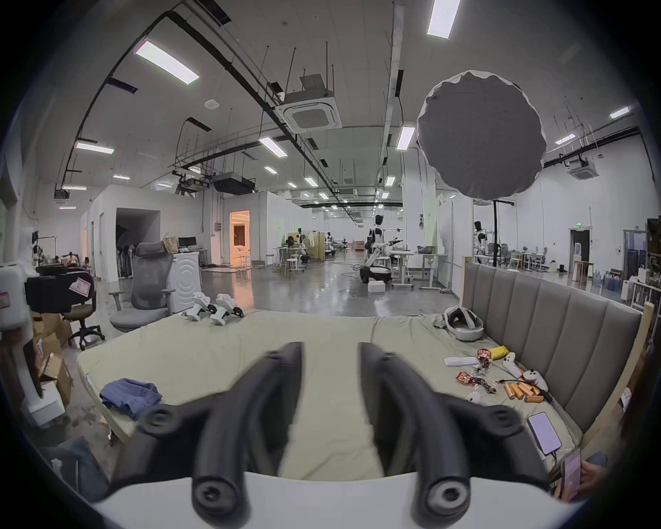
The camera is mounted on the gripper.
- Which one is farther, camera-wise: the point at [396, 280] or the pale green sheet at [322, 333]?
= point at [396, 280]
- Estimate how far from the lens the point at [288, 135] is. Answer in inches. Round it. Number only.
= 160
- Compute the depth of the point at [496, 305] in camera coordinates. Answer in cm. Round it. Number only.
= 71
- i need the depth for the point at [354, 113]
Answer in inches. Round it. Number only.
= 200
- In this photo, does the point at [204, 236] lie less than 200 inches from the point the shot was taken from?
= no
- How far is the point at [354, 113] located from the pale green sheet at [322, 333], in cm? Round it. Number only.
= 670
